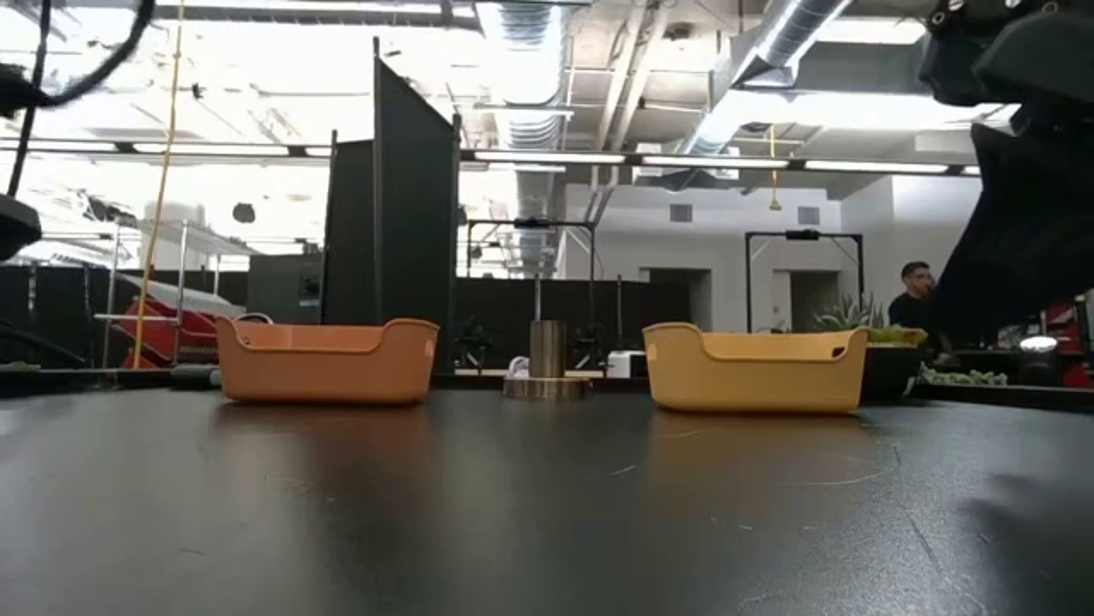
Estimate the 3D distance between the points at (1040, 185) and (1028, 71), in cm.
5.8
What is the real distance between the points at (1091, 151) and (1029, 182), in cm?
2.7
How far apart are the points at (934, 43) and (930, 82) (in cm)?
2.1
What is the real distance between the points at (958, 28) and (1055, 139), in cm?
6.6
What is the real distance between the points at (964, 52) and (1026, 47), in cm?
8.4
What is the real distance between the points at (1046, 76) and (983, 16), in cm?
7.4
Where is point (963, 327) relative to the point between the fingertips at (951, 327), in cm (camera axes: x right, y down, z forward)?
1.8, 0.1, 1.7
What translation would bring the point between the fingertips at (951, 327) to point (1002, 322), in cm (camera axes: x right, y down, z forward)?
2.8, -0.2, 0.7
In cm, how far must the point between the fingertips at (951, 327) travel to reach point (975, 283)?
4.2
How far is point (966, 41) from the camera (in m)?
0.223
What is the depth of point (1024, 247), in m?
0.198
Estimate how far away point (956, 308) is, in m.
0.218
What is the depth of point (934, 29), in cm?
23.1
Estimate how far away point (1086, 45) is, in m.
0.150
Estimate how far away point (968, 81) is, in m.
0.170
